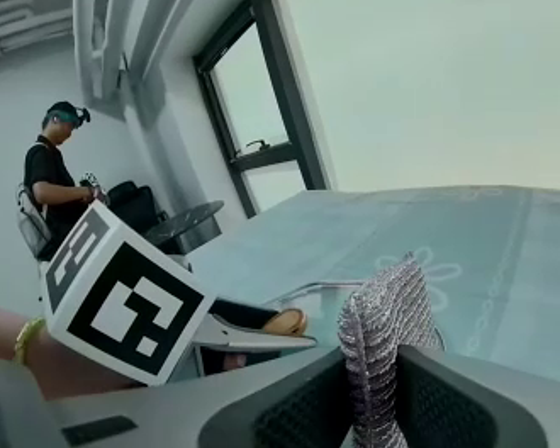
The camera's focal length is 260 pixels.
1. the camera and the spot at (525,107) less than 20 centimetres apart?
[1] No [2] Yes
[1]
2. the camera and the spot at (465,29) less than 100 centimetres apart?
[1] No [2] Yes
[2]
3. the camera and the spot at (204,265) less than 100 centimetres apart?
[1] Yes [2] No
[1]
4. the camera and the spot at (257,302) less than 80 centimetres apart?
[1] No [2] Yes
[2]
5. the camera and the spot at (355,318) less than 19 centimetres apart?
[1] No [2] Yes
[2]
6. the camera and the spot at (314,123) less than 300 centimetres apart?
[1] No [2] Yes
[2]
